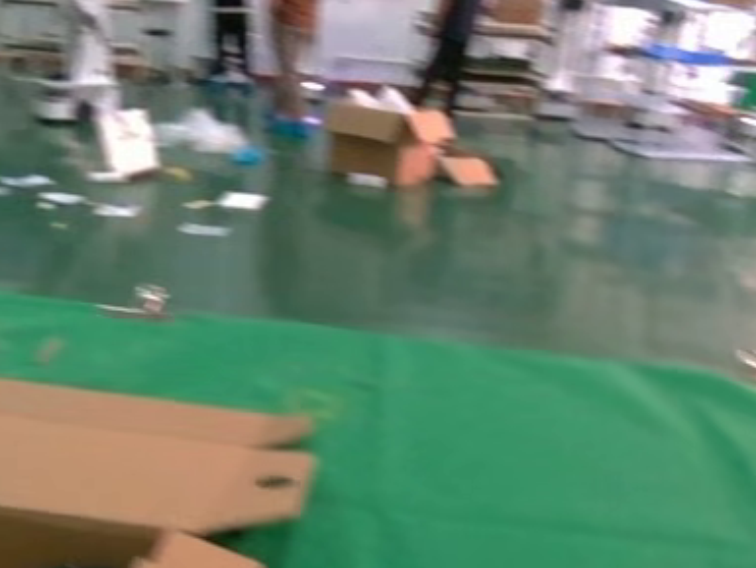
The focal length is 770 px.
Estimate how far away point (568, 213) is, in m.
3.811
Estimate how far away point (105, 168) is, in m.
4.057
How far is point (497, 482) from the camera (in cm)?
54.2
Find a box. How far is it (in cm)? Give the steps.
Pixel: (381, 142)
Edges: (330, 140), (434, 150)
Apparent size = sqrt((434 - 330)**2 + (150 - 140)**2) = 104 px
Real size ~ 56.8 cm
Depth = focal length * real size / apparent size = 770 * 56.8 / 104 = 420.5 cm
